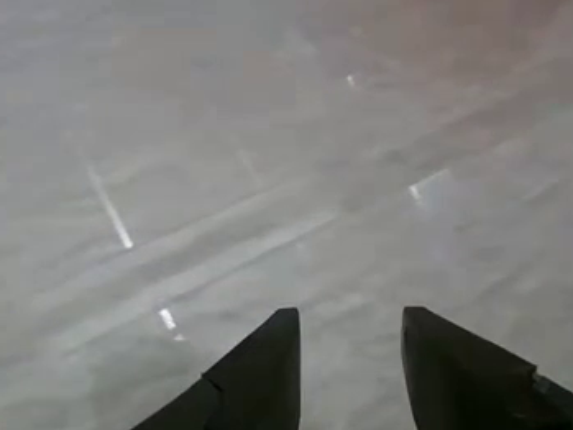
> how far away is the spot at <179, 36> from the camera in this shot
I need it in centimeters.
About 23.0cm.
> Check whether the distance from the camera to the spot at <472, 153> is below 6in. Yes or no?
no
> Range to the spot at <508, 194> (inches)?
Looks like 9.9in.
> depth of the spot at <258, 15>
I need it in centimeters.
That's 24.3cm.
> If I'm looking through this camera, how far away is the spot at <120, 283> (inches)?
Around 7.7in.
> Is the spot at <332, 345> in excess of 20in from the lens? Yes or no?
no
